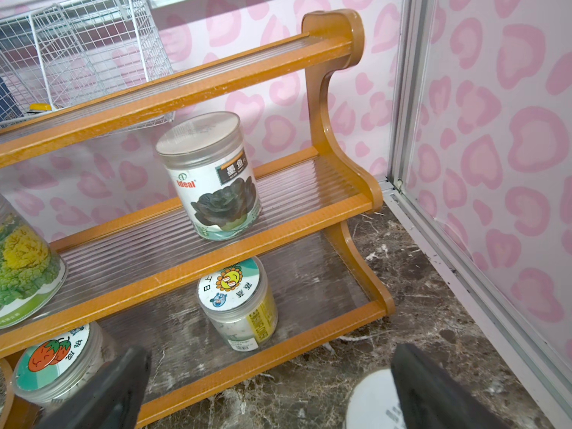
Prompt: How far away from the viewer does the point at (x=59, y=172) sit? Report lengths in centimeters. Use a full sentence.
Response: Seen from the camera, the point at (x=59, y=172) lies at a depth of 47.4cm.

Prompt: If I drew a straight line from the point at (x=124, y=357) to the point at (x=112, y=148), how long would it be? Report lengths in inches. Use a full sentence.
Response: The 3D distance between the point at (x=124, y=357) and the point at (x=112, y=148) comes to 20.1in.

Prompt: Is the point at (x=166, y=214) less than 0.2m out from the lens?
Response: Nope.

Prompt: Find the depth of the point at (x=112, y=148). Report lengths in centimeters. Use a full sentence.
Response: The camera sees the point at (x=112, y=148) at a depth of 47.0cm.

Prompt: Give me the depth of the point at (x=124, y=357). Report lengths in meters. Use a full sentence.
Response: The point at (x=124, y=357) lies at roughly 0.081m from the camera.

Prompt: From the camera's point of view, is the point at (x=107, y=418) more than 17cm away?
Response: Nope.

